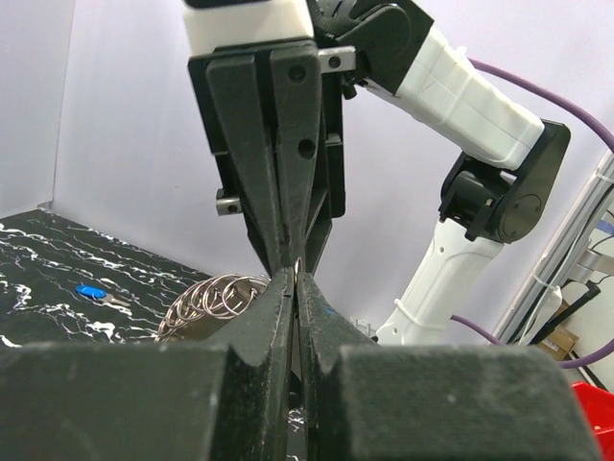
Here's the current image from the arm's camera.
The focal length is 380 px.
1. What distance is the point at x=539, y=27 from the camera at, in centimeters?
60.5
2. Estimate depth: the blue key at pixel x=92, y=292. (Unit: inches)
25.0
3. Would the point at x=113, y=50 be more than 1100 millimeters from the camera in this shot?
no
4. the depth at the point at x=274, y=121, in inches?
6.8
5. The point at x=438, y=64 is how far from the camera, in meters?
0.292
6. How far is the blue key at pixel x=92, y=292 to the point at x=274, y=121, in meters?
0.593
